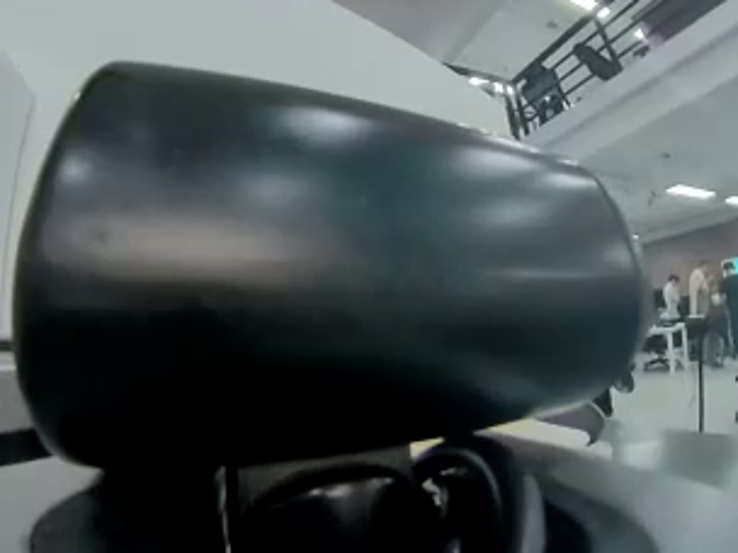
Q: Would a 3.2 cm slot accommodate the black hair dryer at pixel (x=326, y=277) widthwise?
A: no
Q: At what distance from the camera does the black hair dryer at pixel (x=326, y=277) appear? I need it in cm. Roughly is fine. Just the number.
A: 6
